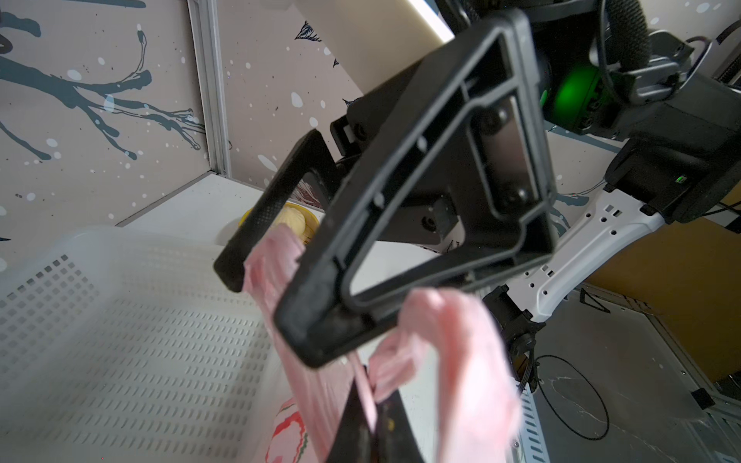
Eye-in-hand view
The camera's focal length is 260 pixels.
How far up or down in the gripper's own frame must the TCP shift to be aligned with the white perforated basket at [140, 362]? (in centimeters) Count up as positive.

-23

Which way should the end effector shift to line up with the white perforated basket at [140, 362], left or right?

left

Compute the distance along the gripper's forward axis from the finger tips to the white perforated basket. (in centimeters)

18

